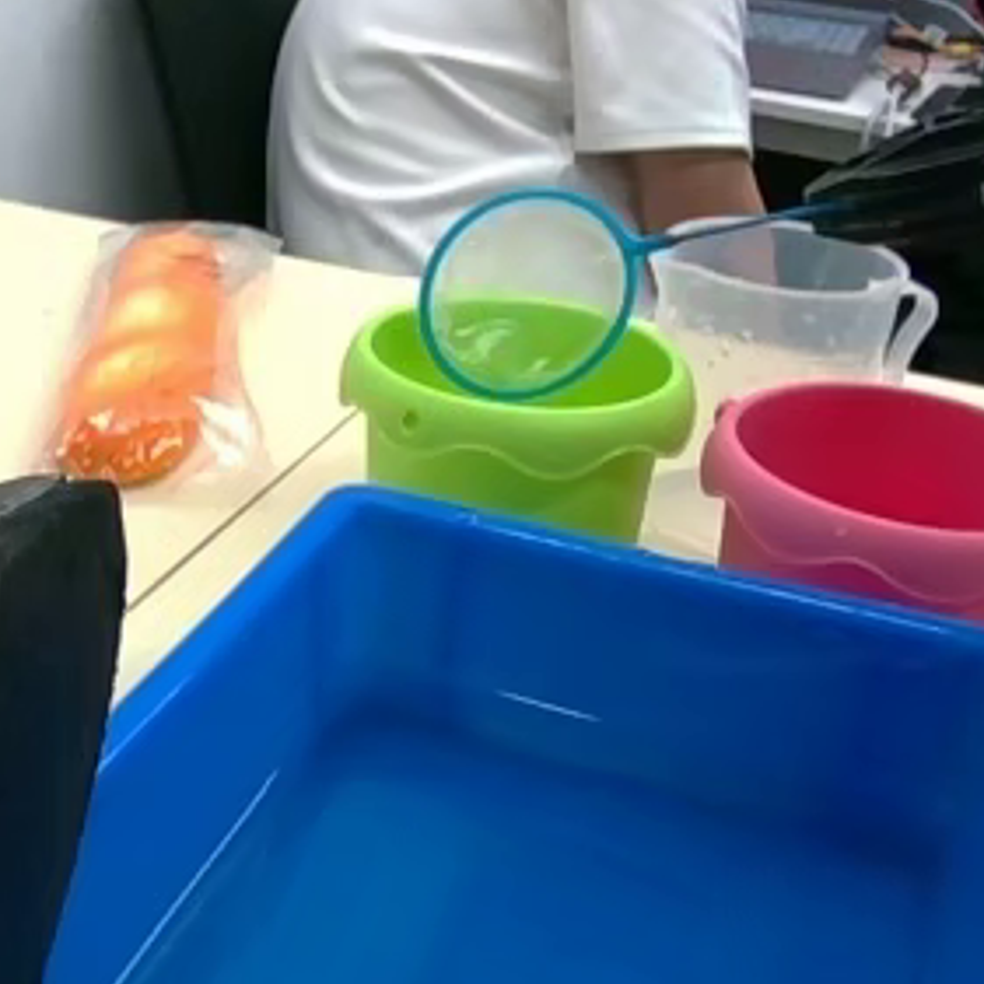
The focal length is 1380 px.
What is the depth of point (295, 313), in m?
0.726
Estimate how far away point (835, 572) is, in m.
0.367
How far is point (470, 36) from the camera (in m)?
0.978
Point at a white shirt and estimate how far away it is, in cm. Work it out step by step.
Pixel: (527, 5)
Edge pixels: (299, 8), (744, 8)
Apparent size = 744 - 299 = 445 px
True size ~ 32.4 cm
Distance = focal length * true size / apparent size = 1380 * 32.4 / 445 = 100.5 cm
